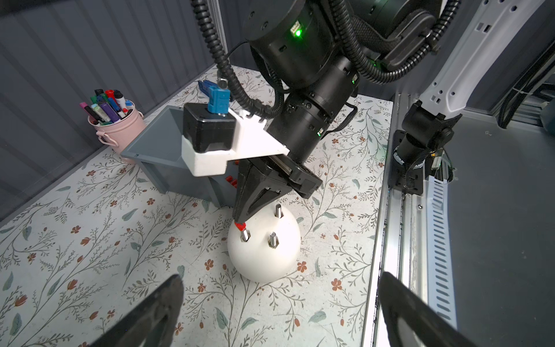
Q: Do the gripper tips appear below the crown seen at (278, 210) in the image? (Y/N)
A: Y.
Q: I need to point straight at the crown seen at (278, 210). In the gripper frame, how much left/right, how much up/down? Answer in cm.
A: Right by 0.2 centimetres, then down by 8.5 centimetres.
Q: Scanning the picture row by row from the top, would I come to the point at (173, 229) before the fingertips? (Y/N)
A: Y.
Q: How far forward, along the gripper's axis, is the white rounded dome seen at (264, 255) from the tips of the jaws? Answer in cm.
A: 12.7 centimetres.
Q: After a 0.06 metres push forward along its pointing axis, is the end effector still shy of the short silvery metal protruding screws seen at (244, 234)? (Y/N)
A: Y.
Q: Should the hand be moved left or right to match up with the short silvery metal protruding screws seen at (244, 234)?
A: Left.
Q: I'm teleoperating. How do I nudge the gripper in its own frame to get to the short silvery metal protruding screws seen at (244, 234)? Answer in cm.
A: Left by 4.4 centimetres, then down by 10.2 centimetres, then forward by 13.8 centimetres.
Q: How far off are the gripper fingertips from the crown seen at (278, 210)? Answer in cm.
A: 18.8 centimetres.
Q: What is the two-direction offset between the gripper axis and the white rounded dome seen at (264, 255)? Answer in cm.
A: Left by 1.8 centimetres, then down by 12.5 centimetres.
